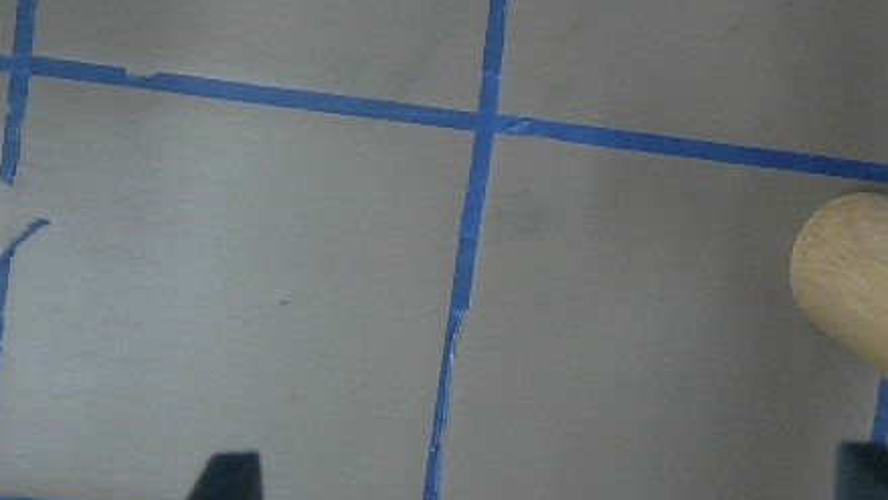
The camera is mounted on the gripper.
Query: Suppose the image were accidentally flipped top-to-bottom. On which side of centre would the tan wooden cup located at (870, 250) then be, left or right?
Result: right
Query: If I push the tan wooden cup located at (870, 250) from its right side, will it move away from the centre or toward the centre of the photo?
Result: toward the centre
